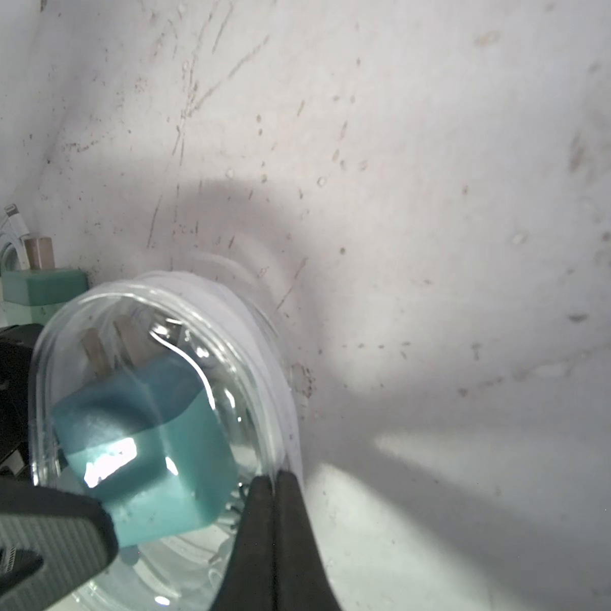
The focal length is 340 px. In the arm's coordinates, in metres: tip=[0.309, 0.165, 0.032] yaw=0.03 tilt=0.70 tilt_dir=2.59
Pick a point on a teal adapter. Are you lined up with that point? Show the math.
Teal adapter: at (152, 449)
Where the gripper would land if it went straight down: (307, 461)
Error right in the image ≈ -0.025 m
Error up in the image ≈ 0.014 m
Image right, in the arm's axes = (cos(yaw), sin(yaw)) = (cos(0.03), sin(0.03)) = (1.000, 0.030)
Image up, in the arm's axes = (-sin(yaw), cos(yaw)) = (-0.030, 1.000)
Move = error right × image right + error up × image up = -0.025 × (1.000, 0.030) + 0.014 × (-0.030, 1.000) = (-0.025, 0.013) m
Target = tip + move = (0.309, 0.165) + (-0.025, 0.013) = (0.284, 0.178) m
Distance to move = √((-0.025)² + 0.013²) = 0.028 m
Lined up (within 0.02 m)? 0.028 ≥ 0.02, so no
